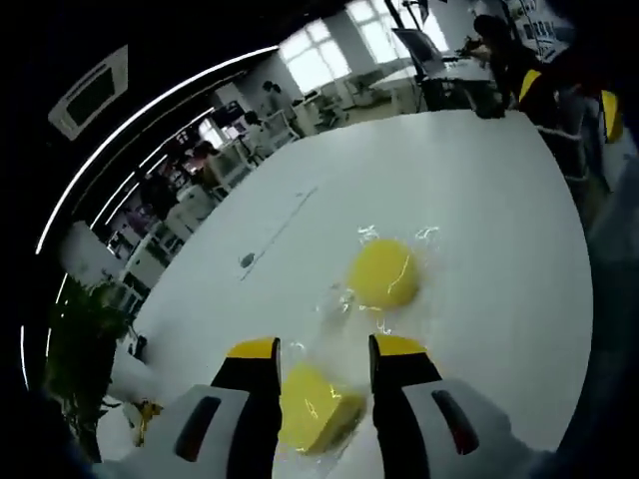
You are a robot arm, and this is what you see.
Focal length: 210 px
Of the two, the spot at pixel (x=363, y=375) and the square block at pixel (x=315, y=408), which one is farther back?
the spot at pixel (x=363, y=375)

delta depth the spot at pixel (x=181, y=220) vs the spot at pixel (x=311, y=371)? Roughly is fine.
207 centimeters

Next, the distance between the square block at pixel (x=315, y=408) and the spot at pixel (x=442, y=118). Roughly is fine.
75 centimeters

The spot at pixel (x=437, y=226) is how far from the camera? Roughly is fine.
27 centimeters

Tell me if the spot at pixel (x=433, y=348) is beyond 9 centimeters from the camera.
yes

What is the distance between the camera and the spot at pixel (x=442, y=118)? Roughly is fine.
50 centimeters

